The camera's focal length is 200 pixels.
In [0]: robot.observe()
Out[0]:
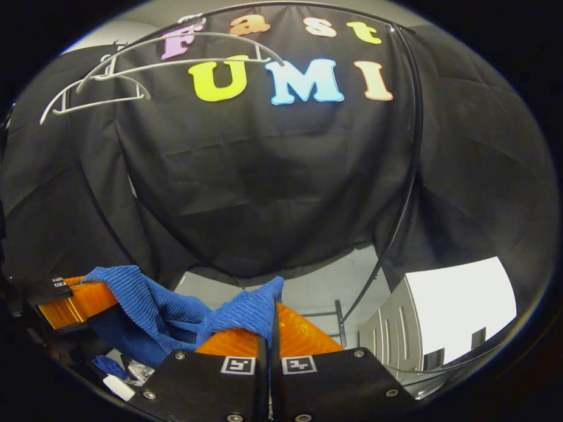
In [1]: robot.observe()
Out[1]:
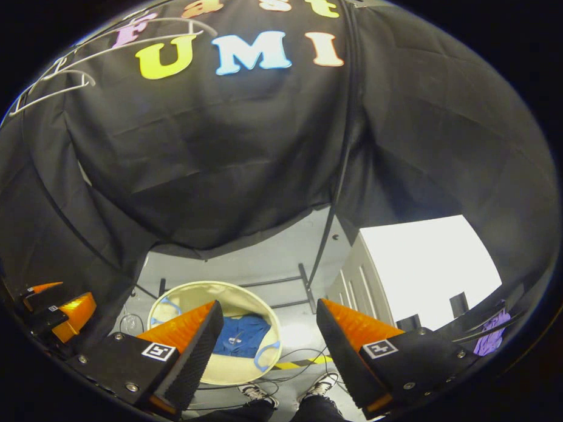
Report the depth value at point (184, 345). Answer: Approximately 7.0 centimetres
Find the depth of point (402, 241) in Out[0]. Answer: Approximately 114.3 centimetres
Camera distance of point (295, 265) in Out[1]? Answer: Approximately 124.7 centimetres
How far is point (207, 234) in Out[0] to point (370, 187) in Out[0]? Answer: Approximately 108.0 centimetres
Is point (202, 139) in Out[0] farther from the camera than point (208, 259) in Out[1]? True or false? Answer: False
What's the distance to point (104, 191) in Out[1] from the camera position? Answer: Approximately 83.5 centimetres
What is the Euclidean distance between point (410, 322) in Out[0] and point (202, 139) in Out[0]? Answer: Approximately 118.5 centimetres
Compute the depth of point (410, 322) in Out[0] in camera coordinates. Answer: Approximately 34.1 centimetres
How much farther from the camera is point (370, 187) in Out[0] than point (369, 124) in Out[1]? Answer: 16.6 centimetres
